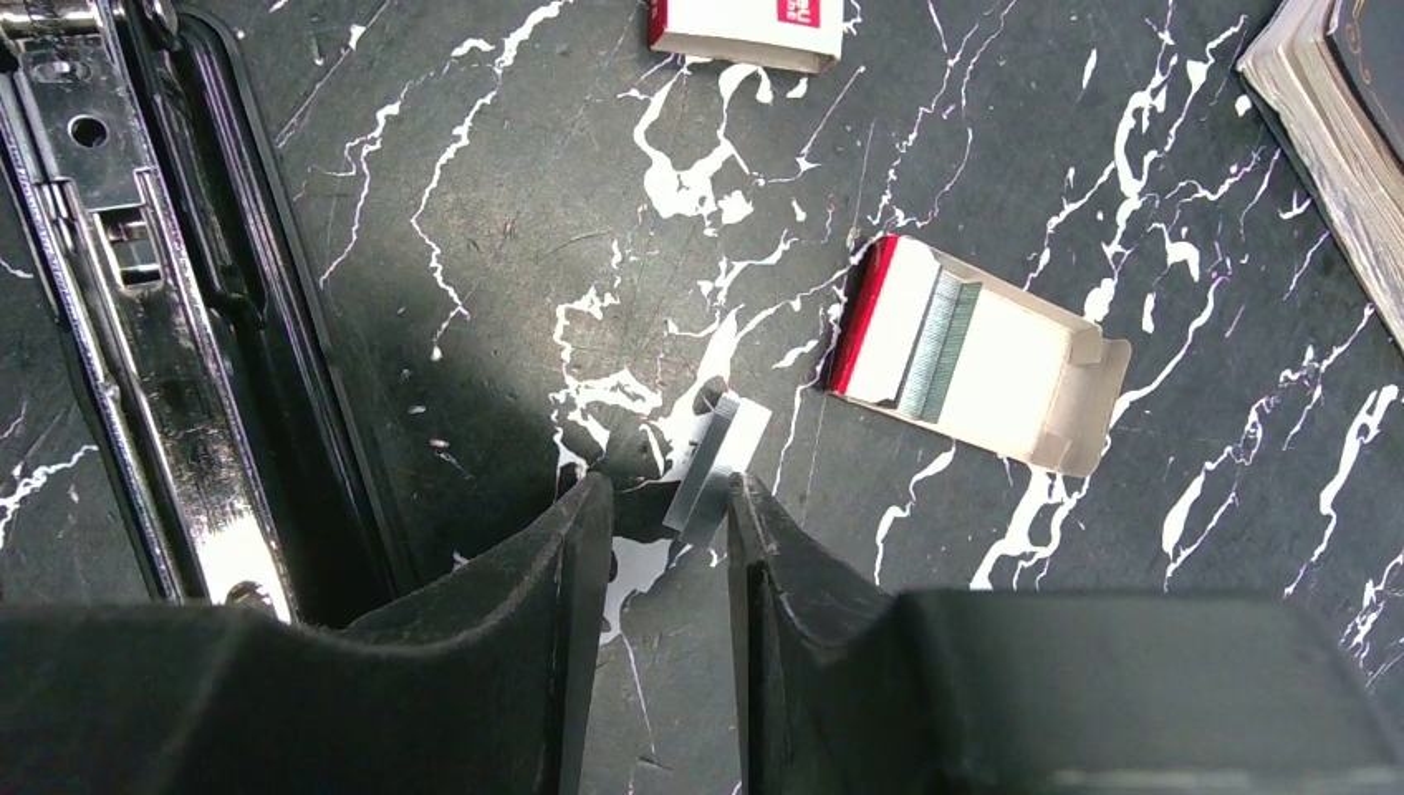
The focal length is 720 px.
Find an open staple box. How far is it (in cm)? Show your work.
Location: (969, 356)
Opposite edges: (952, 437), (1007, 282)
Size in pixels = sqrt((1007 - 952)^2 + (437 - 282)^2) = 164 px
True size: about 4.0 cm
Distance from the camera = focal length * true size / size in pixels = 720 * 4.0 / 164 = 17.6 cm
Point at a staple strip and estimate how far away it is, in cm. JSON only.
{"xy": [714, 464], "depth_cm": 15.7}
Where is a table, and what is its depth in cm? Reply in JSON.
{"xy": [499, 201], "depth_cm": 14.1}
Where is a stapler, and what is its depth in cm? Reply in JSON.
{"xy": [133, 315], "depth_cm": 10.0}
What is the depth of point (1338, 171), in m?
0.21
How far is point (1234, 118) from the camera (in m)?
0.20
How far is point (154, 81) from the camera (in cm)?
9.7
